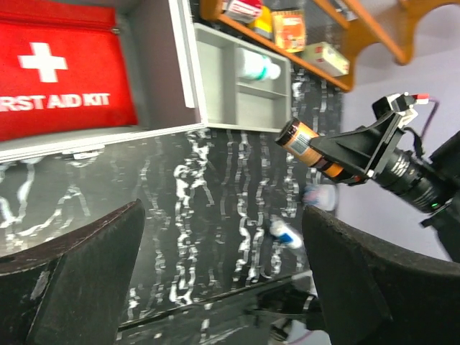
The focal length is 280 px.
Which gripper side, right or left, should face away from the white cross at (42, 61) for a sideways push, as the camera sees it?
right
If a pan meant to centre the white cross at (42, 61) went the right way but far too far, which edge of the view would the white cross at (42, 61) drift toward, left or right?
right
